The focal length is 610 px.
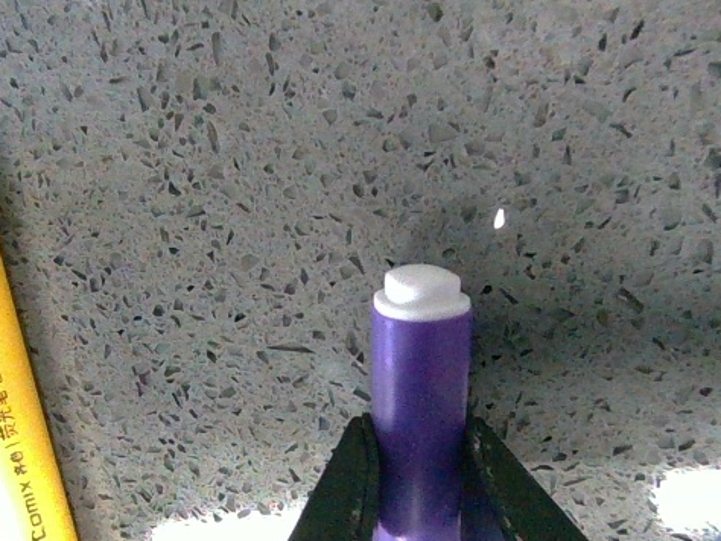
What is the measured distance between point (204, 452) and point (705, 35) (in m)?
0.109

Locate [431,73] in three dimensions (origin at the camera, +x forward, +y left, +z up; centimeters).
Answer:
(9.5, -1.1, 3.0)

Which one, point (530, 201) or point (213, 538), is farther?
point (213, 538)

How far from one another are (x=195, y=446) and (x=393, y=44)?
3.23 inches

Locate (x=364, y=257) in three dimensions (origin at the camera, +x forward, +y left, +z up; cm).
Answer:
(10.3, -0.1, 0.2)

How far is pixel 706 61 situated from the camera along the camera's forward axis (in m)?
0.086

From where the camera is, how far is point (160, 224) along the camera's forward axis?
0.110m

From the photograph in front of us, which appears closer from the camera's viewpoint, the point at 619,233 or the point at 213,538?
the point at 619,233

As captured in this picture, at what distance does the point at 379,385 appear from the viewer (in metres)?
0.090

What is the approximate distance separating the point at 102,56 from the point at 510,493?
0.097 meters

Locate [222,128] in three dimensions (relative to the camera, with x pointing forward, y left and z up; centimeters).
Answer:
(10.4, 2.3, 2.4)

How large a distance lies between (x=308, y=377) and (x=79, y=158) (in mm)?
58

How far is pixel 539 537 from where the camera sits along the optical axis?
0.226 feet

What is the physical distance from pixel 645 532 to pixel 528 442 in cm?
2.5

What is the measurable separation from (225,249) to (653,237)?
0.070 m

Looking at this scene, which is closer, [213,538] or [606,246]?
[606,246]

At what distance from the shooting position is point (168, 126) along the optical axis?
0.107 meters

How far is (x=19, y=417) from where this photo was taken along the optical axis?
0.374 ft

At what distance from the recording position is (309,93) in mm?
100

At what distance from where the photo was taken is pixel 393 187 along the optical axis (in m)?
0.099

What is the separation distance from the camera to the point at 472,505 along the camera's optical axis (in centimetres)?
8.3
